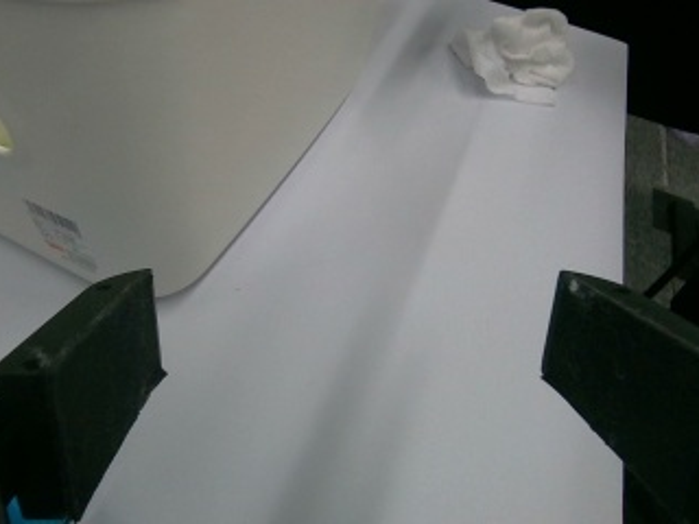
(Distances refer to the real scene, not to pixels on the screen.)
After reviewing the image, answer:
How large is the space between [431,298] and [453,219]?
6.1cm

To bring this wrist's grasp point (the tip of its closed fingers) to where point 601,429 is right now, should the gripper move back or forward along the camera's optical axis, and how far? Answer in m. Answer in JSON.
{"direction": "back", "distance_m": 0.027}

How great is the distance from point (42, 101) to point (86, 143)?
0.015 metres

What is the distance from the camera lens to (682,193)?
58.04 inches

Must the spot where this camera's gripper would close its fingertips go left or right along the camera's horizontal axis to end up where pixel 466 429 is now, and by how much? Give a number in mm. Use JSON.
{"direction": "right", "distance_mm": 51}

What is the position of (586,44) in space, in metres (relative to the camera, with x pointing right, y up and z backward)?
(0.216, 0.200, -0.452)

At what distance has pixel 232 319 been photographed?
224mm

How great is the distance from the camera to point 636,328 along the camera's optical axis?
79 millimetres

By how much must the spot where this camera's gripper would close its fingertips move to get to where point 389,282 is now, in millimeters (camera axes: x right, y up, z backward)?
(21, -4, -140)

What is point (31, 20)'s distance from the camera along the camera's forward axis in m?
0.104

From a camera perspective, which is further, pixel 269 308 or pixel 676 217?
pixel 676 217

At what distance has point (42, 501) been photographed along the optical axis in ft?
0.201

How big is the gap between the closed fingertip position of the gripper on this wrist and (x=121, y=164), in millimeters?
84

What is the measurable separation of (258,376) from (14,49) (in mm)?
151

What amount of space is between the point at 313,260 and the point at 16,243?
15.1 cm

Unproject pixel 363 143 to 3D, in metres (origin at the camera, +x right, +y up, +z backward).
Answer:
(0.009, 0.079, -0.317)

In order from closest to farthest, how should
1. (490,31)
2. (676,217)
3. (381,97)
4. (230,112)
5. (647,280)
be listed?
(230,112)
(381,97)
(490,31)
(647,280)
(676,217)

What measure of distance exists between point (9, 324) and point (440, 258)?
0.712ft

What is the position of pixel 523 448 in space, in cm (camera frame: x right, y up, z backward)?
(7.6, -8.2, -21.5)

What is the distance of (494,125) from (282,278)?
208 millimetres

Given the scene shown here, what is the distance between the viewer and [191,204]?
176mm

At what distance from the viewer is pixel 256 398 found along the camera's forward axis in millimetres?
204

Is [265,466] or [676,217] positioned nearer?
[265,466]

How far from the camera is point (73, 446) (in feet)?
0.206

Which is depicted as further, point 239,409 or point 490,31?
point 490,31

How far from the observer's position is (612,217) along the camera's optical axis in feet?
1.039

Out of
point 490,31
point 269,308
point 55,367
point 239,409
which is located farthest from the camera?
point 490,31
